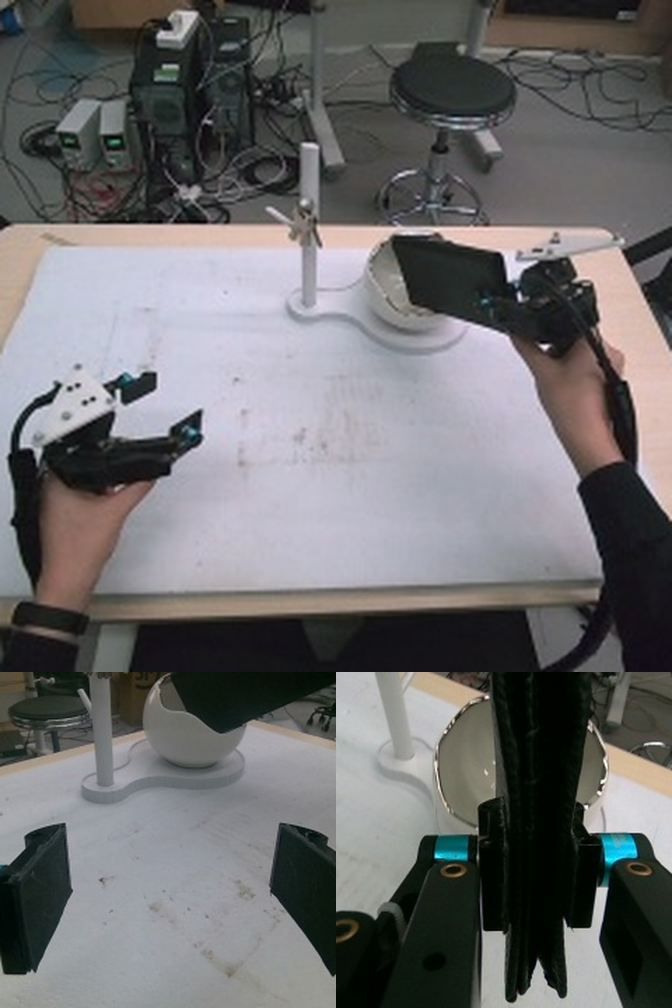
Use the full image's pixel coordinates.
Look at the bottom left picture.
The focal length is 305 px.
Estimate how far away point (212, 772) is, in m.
0.399
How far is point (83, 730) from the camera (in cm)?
247.5
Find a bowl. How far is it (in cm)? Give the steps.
Position in the image: (191, 731)
Opposite edges: (145, 702), (224, 756)
Apparent size = sqrt((224 - 145)^2 + (756 - 702)^2) = 96 px
Actual size: about 11.9 cm
Depth = focal length * actual size / apparent size = 305 * 11.9 / 96 = 37.8 cm
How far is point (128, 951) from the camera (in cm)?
20.1
